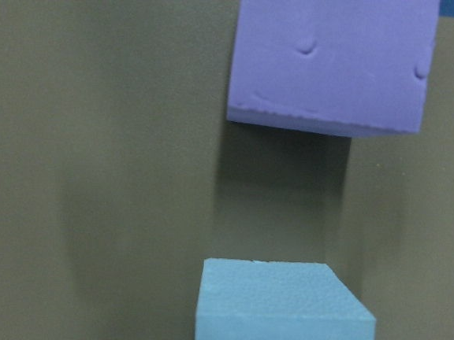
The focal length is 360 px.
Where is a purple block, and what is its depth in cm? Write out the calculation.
Location: (334, 67)
Opposite edges: (232, 68), (429, 68)
Size in pixels = 429 − 232 = 197 px
Physical size ≈ 6.1 cm
Distance from the camera = focal length × physical size / size in pixels = 360 × 6.1 / 197 = 11.1 cm
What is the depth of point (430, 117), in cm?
17.7
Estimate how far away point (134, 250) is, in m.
0.173
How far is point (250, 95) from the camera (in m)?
0.110
